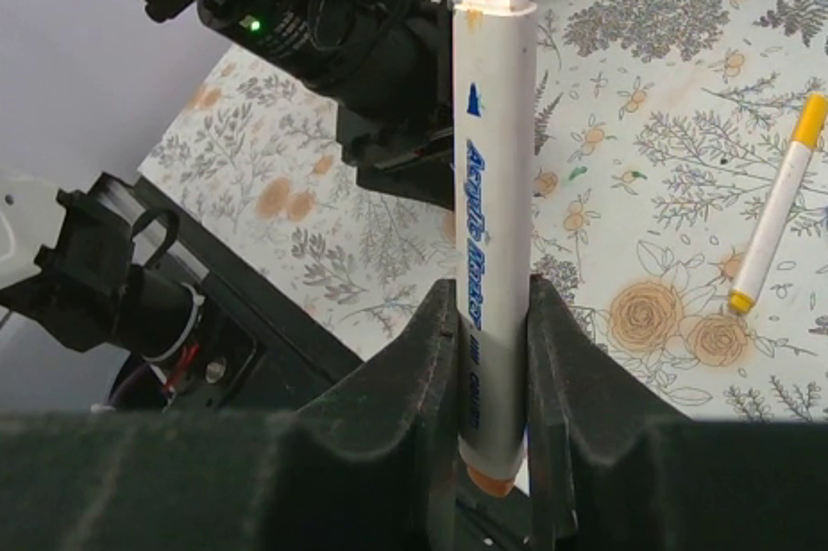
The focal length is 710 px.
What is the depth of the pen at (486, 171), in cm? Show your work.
Physical span ≈ 1.2 cm
Edges: (455, 171), (532, 171)
Apparent span = 532 - 455 = 77 px
Depth = focal length * physical span / apparent span = 710 * 1.2 / 77 = 11.1 cm
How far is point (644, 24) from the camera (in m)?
0.469
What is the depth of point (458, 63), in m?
0.104
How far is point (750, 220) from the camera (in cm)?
36.2
